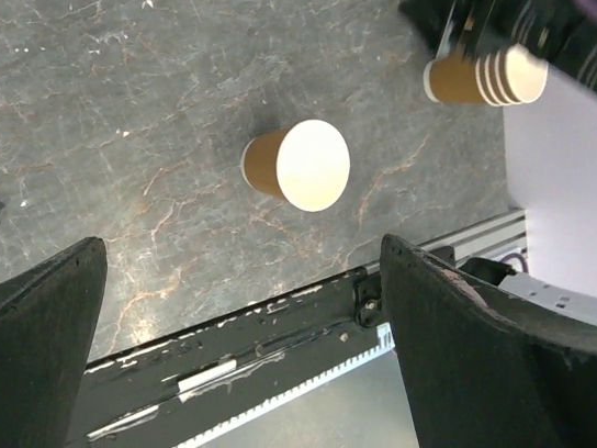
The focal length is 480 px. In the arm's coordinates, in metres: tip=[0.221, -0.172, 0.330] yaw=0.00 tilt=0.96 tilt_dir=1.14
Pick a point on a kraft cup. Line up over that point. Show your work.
Kraft cup: pixel (295, 157)
Going straight down, the gripper lands at: (59, 196)
Offset right in the image: about 0.196 m
Offset up in the image: about 0.033 m
Image right, in the arm's axes = (cos(yaw), sin(yaw)) = (cos(0.00), sin(0.00)) = (1.000, 0.000)
Image up, in the arm's axes = (-sin(yaw), cos(yaw)) = (0.000, 1.000)
Move = offset right * image right + offset up * image up = 0.196 * (1.000, 0.000) + 0.033 * (0.000, 1.000) = (0.196, 0.033) m
New position = tip + move = (0.221, -0.172) + (0.196, 0.033) = (0.417, -0.139) m
Distance to move = sqrt(0.196^2 + 0.033^2) = 0.199 m
Lined up to begin with (within 0.02 m)? 0.199 >= 0.02, so no
